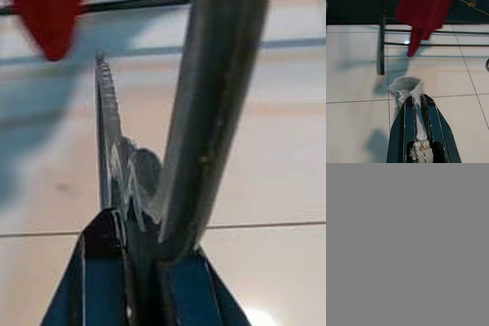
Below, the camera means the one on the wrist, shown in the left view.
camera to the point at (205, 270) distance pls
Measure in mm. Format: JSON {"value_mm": 78}
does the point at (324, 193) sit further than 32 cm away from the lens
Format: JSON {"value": true}
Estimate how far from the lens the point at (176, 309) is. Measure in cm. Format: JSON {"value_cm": 7.4}
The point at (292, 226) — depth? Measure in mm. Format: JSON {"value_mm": 701}
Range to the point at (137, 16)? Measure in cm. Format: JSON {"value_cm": 87.0}
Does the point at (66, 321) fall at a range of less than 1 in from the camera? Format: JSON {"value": false}
